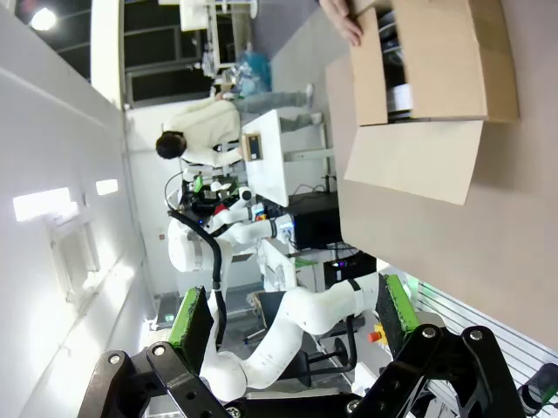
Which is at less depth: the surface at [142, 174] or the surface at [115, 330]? the surface at [115, 330]
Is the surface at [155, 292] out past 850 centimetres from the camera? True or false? false
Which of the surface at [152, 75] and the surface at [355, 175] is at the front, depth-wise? the surface at [355, 175]
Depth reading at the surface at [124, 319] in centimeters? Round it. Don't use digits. three hundred forty-three centimetres
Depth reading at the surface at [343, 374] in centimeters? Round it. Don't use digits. three hundred twenty-eight centimetres
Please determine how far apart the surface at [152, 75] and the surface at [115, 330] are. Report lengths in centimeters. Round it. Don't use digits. four hundred thirty-nine centimetres
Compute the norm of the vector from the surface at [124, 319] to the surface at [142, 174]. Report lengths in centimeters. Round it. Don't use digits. two hundred sixty-four centimetres
